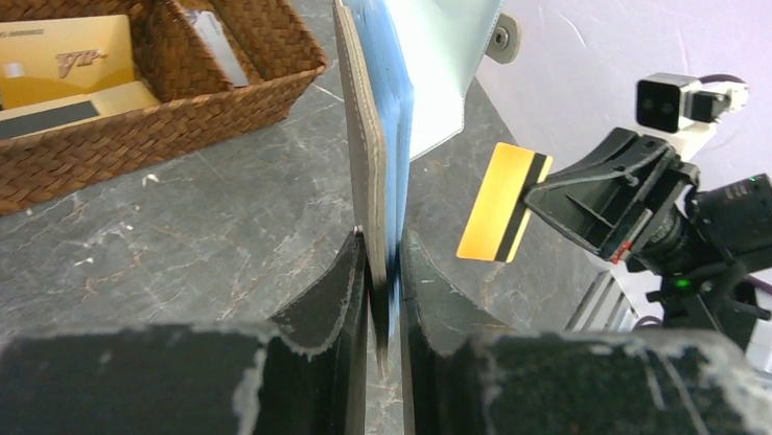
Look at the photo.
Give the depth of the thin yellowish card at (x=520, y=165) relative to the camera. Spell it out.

three hundred thirteen millimetres

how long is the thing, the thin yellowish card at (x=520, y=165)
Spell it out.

eighty-three millimetres

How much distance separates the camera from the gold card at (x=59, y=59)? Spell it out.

two hundred eighty-seven millimetres

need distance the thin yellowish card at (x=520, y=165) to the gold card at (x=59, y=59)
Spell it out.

three hundred twelve millimetres

